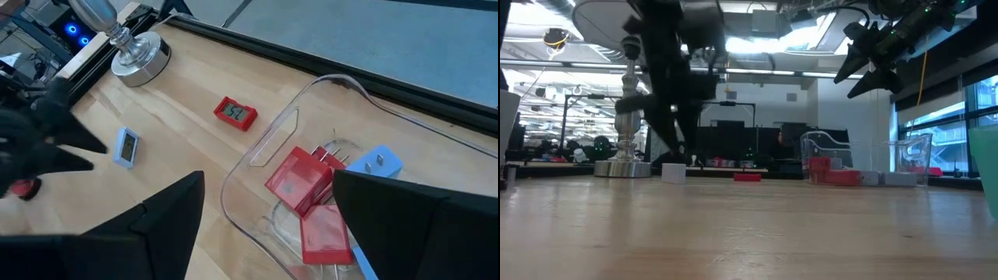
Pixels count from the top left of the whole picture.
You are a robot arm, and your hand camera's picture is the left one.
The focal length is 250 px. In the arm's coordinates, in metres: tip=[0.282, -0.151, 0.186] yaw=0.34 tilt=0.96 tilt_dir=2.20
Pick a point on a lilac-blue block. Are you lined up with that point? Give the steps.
Lilac-blue block: pixel (377, 165)
Where the gripper would land, going straight down: (322, 241)
Gap right in the image ≈ 0.062 m
Gap up in the image ≈ 0.060 m
Image right, in the arm's axes = (cos(yaw), sin(yaw)) = (cos(0.34), sin(0.34)) = (0.943, 0.333)
Image up, in the arm's axes = (-sin(yaw), cos(yaw)) = (-0.333, 0.943)
Move = gap right × image right + gap up × image up = 0.062 × (0.943, 0.333) + 0.060 × (-0.333, 0.943) = (0.038, 0.077) m
Target = tip + move = (0.282, -0.151) + (0.038, 0.077) = (0.320, -0.074) m
Distance to move = √(0.038² + 0.077²) = 0.086 m
Lined up (within 0.02 m)? 0.086 ≥ 0.02, so no
